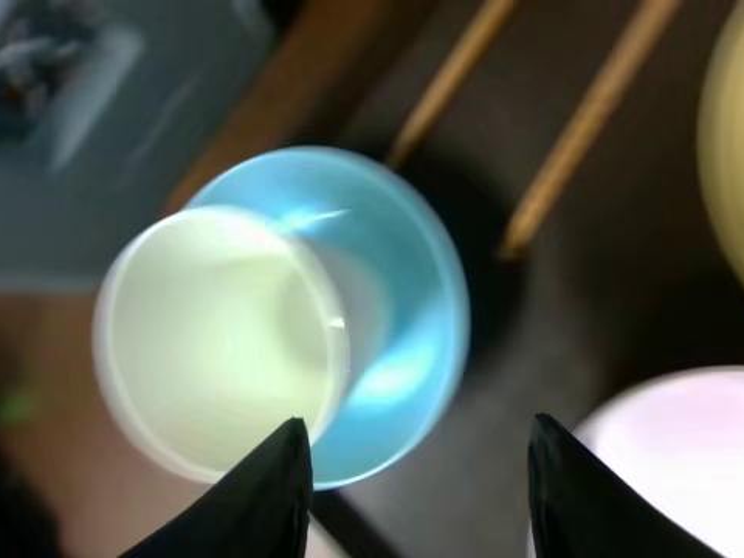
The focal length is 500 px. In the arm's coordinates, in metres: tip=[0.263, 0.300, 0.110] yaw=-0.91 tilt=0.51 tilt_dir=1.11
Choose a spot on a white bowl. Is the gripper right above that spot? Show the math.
White bowl: at (724, 467)
Where the gripper would land: (476, 368)
Gap right in the image ≈ 0.089 m
Gap up in the image ≈ -0.030 m
Image right, in the arm's axes = (cos(yaw), sin(yaw)) = (cos(-0.91), sin(-0.91)) = (0.614, -0.790)
Image up, in the arm's axes = (-sin(yaw), cos(yaw)) = (0.790, 0.614)
Move = gap right × image right + gap up × image up = 0.089 × (0.614, -0.790) + (-0.030) × (0.790, 0.614) = (0.031, -0.089) m
Goal = tip + move = (0.263, 0.300) + (0.031, -0.089) = (0.294, 0.211) m
Length of the move = √(0.031² + (-0.089)²) = 0.094 m
Lined up (within 0.02 m)? 0.094 ≥ 0.02, so no
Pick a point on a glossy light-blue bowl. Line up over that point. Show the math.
Glossy light-blue bowl: at (391, 316)
Where the gripper would land: (476, 368)
Gap right in the image ≈ -0.033 m
Gap up in the image ≈ 0.021 m
Image right, in the arm's axes = (cos(yaw), sin(yaw)) = (cos(-0.91), sin(-0.91)) = (0.614, -0.790)
Image up, in the arm's axes = (-sin(yaw), cos(yaw)) = (0.790, 0.614)
Move = gap right × image right + gap up × image up = -0.033 × (0.614, -0.790) + 0.021 × (0.790, 0.614) = (-0.004, 0.039) m
Goal = tip + move = (0.263, 0.300) + (-0.004, 0.039) = (0.259, 0.339) m
Length of the move = √((-0.004)² + 0.039²) = 0.039 m
Already lined up (within 0.02 m)? 0.039 ≥ 0.02, so no
